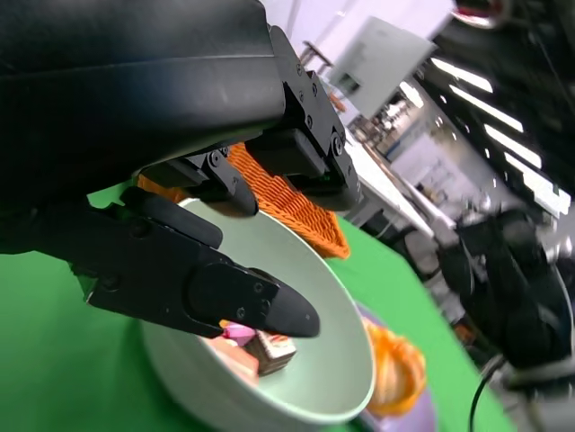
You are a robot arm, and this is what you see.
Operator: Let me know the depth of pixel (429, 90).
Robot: 504.8cm
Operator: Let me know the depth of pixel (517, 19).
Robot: 352.5cm
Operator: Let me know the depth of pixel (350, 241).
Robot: 75.9cm
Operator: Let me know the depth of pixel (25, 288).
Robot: 23.5cm
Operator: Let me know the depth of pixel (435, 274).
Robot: 191.6cm
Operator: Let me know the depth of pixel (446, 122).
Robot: 514.2cm
